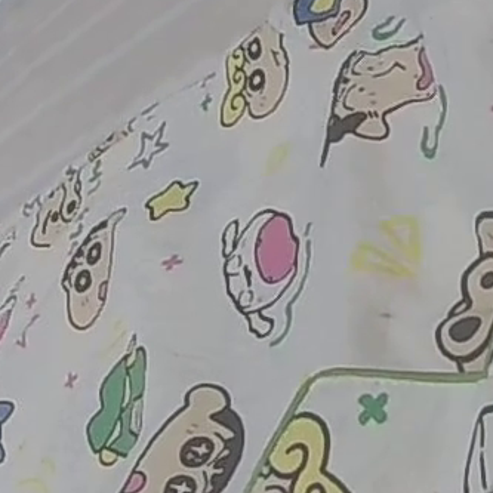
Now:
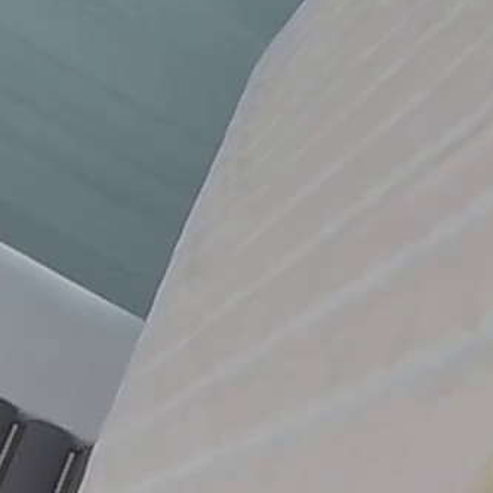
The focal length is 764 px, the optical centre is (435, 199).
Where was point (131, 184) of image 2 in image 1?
out of view
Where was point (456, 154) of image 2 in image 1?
out of view
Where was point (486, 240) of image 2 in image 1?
out of view
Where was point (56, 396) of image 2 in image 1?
out of view
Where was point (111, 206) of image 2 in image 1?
out of view
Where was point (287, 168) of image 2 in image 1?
out of view
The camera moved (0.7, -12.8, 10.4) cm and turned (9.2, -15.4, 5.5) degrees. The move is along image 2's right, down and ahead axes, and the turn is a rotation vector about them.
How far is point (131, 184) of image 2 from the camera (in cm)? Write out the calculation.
In image 1: out of view, so can't triangulate
Depth by eye ≈ 197.7 cm
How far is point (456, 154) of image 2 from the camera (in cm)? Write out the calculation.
In image 1: out of view, so can't triangulate
Depth by eye ≈ 41.9 cm
